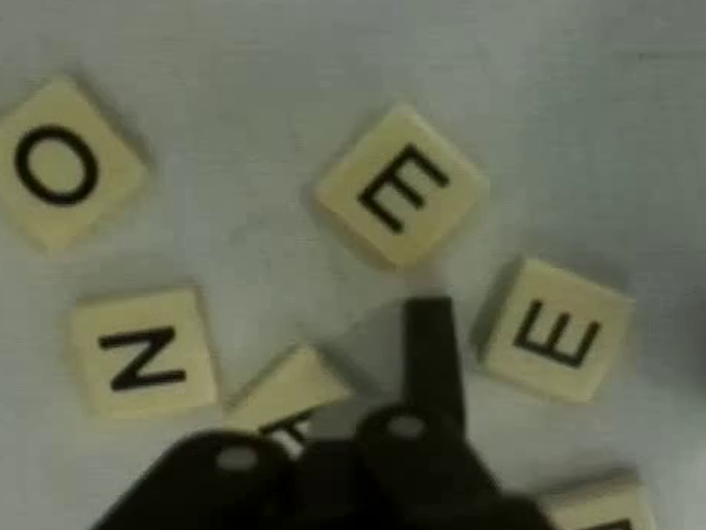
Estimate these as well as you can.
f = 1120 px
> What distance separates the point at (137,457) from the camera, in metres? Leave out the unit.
0.177
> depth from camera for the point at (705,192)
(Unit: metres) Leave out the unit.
0.159
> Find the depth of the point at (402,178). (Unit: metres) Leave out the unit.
0.158
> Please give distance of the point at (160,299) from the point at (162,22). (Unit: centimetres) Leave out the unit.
4.0
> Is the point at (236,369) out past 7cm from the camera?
Yes.
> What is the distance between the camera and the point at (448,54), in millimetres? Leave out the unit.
153
